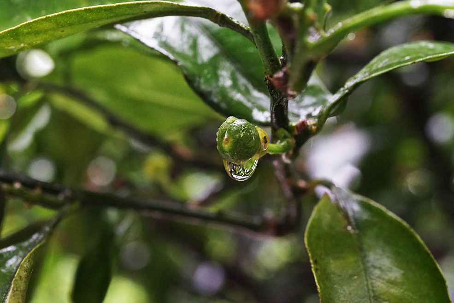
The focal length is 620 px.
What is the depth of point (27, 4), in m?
0.124
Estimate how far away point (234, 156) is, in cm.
9.4
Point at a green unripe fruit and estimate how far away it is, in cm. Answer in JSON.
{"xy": [238, 140], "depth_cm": 9.3}
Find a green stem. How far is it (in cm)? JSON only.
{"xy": [280, 146], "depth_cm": 10.1}
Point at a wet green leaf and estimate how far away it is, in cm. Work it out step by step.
Position in the image: (209, 63)
Endpoints: (139, 20), (269, 105)
Apparent span = √((269 − 139)² + (105 − 20)²) = 155 px
True span ≈ 3.0 cm
Distance = focal length × true span / apparent span = 620 × 3.0 / 155 = 12.0 cm
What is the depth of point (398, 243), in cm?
11.3
